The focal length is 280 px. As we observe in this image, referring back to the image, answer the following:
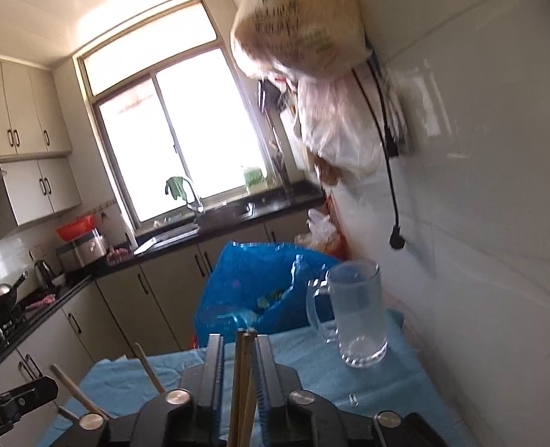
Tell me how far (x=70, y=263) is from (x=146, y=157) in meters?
0.989

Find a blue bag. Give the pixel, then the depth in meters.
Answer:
(254, 287), 0.794 meters

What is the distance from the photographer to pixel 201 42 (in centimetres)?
179.5

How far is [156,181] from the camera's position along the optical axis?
2.009 metres

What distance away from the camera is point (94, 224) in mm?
1808

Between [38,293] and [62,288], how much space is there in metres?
0.278

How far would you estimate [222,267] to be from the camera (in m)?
0.762

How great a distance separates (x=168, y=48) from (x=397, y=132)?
2.072m

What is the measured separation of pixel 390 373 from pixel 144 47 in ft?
8.158

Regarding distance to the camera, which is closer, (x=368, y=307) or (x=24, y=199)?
(x=368, y=307)

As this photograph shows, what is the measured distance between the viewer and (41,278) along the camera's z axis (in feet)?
4.531

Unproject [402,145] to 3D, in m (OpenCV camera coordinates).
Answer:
(0.237, -0.150, 0.467)

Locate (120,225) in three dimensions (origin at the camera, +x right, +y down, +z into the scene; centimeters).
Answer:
(-117.7, -1.5, 192.8)

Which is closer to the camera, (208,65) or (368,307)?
(368,307)

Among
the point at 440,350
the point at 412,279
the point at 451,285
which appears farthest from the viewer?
the point at 412,279

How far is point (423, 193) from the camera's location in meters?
0.462

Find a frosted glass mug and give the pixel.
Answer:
[361, 315]

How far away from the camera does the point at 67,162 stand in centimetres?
178.6

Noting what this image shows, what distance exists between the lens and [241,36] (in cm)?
43.3
